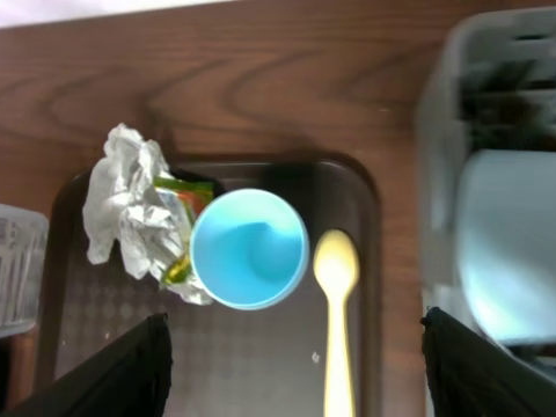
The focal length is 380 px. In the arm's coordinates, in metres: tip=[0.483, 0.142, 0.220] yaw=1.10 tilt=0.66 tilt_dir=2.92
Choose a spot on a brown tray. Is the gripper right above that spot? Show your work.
Brown tray: at (248, 371)
Where the gripper would land: (340, 304)
Error right in the picture ≈ -0.076 m
Error up in the picture ≈ -0.056 m
Picture right, in the arm's axes = (cos(yaw), sin(yaw)) = (cos(1.10), sin(1.10)) = (0.454, 0.891)
Picture up, in the arm's axes = (-sin(yaw), cos(yaw)) = (-0.891, 0.454)
Move = error right × picture right + error up × picture up = -0.076 × (0.454, 0.891) + (-0.056) × (-0.891, 0.454) = (0.015, -0.093) m
Target = tip + move = (0.483, 0.142) + (0.015, -0.093) = (0.498, 0.049) m
Length of the move = √(0.015² + (-0.093)²) = 0.094 m
Lined up (within 0.02 m)? 0.094 ≥ 0.02, so no
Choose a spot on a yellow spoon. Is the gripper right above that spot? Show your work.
Yellow spoon: at (335, 256)
Where the gripper would land: (340, 304)
Error right in the picture ≈ -0.003 m
Error up in the picture ≈ 0.038 m
Picture right, in the arm's axes = (cos(yaw), sin(yaw)) = (cos(1.10), sin(1.10)) = (0.454, 0.891)
Picture up, in the arm's axes = (-sin(yaw), cos(yaw)) = (-0.891, 0.454)
Move = error right × picture right + error up × picture up = -0.003 × (0.454, 0.891) + 0.038 × (-0.891, 0.454) = (-0.035, 0.015) m
Target = tip + move = (0.483, 0.142) + (-0.035, 0.015) = (0.448, 0.157) m
Length of the move = √((-0.035)² + 0.015²) = 0.038 m
Lined up (within 0.02 m)? 0.038 ≥ 0.02, so no
